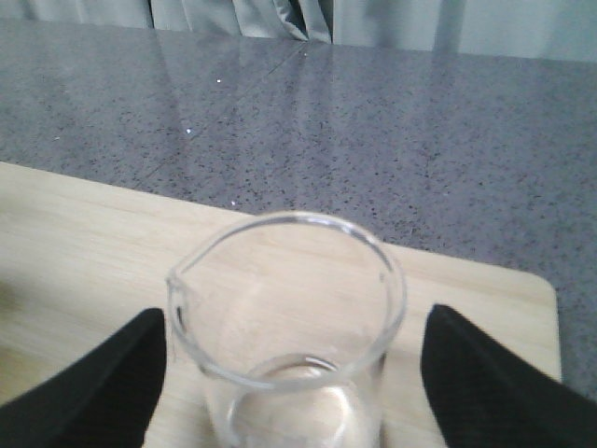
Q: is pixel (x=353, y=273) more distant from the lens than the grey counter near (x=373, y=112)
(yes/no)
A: no
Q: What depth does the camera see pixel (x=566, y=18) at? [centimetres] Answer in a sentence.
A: The z-distance from the camera to pixel (x=566, y=18) is 41.0 cm.
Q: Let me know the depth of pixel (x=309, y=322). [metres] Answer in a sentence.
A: Pixel (x=309, y=322) sits 0.145 m from the camera.
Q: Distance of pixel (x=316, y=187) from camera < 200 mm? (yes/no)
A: no
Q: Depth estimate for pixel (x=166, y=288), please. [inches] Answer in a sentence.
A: The camera is separated from pixel (x=166, y=288) by 7.0 in.
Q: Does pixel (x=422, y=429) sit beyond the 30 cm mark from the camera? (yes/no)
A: no
